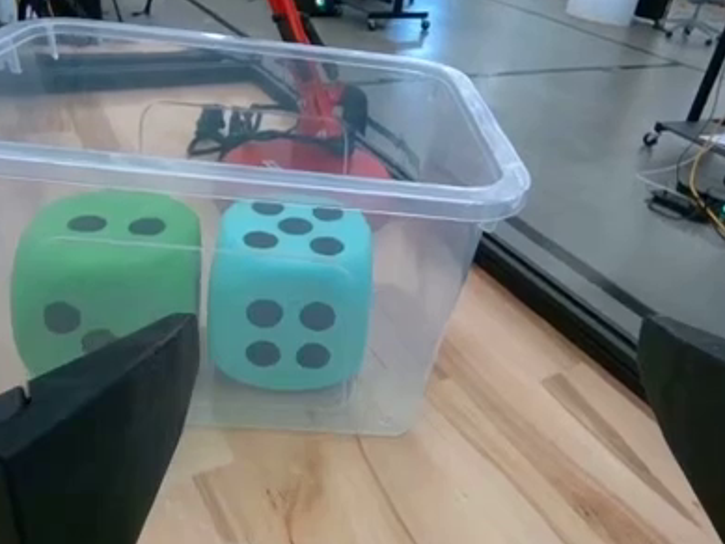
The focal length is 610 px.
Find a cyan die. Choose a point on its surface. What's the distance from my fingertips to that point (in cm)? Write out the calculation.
Where the fingertips would meet: pixel (422, 338), depth ≈ 10.9 cm
Cyan die: pixel (291, 269), depth ≈ 24.0 cm
Forward = object depth - fingertip depth = 24.0 - 10.9 = 13.1 cm
Right of the fingertips ≈ -3.9 cm
Down from the fingertips ≈ -0.5 cm
Total distance = √(forward² + right² + down²) = √(13.1² + (-3.9)² + (-0.5)²) = 13.7 cm
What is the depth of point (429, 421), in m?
0.32
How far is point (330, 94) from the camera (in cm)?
37.1
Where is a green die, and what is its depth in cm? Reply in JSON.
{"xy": [109, 252], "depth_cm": 23.3}
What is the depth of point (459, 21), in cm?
519.6
